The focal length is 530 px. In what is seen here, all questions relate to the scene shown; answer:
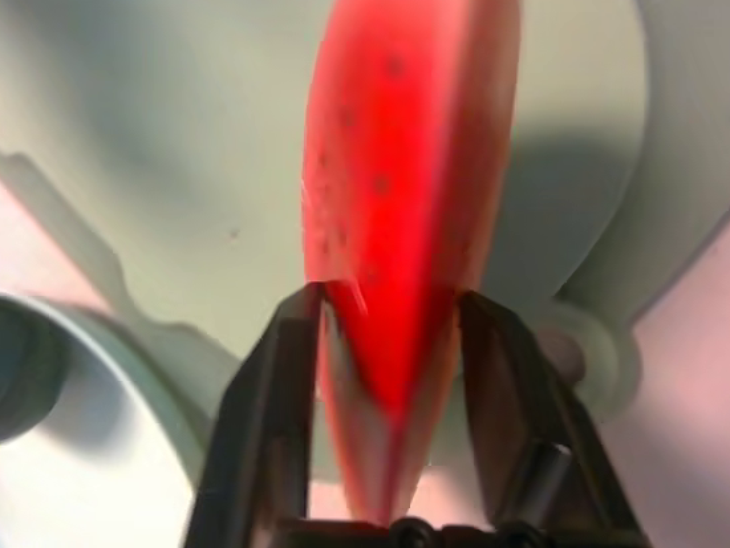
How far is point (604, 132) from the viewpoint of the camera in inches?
5.05

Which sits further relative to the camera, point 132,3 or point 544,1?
point 132,3

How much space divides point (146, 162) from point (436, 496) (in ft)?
0.510

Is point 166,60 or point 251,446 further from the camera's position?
point 166,60

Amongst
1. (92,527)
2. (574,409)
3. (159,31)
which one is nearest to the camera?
(574,409)

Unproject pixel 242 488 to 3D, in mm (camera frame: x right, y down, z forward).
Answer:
(-17, 29, 70)

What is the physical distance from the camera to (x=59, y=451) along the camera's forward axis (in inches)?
9.48

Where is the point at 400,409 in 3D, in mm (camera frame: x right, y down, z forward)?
(7, 27, 105)

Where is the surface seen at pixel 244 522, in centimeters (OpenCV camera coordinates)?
(-1.5, 3.2, 6.6)

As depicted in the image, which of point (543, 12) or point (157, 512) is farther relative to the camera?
point (157, 512)

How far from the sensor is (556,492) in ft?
0.269

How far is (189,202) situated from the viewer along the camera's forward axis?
0.186 m

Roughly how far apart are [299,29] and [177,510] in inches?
7.16

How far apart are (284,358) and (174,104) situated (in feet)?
0.407

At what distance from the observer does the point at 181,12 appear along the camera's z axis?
0.552 ft

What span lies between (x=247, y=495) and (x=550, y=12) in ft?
0.408

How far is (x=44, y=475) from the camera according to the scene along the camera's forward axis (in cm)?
25.2

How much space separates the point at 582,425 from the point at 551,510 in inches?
0.56

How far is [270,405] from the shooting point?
0.083 m

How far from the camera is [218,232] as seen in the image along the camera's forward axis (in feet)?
0.602

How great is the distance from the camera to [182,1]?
6.59 inches

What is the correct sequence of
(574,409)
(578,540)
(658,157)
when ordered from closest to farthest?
(578,540)
(574,409)
(658,157)
